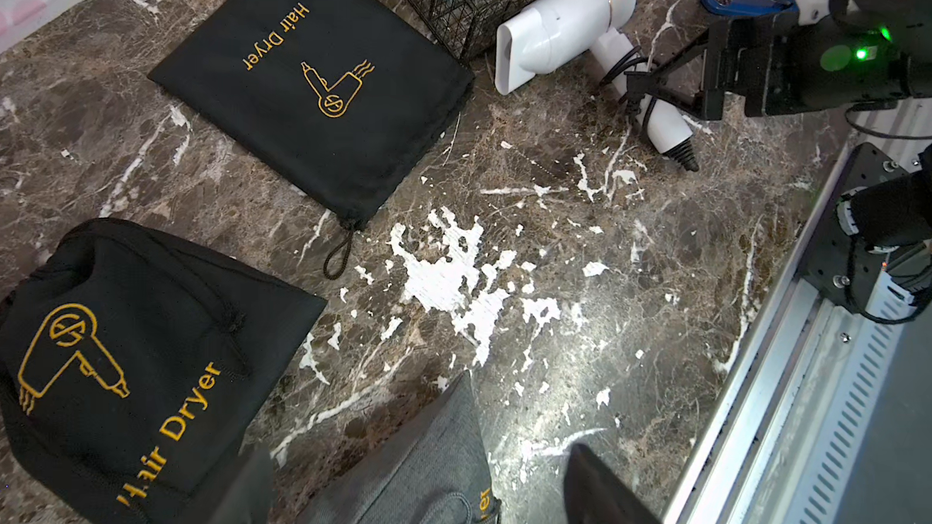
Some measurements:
distance from camera to the white hair dryer at [574, 21] (metres) = 0.384
distance from camera to the black pouch at [140, 344] (metres) = 0.251
the black pouch at [140, 344] measured width (metres) = 0.165
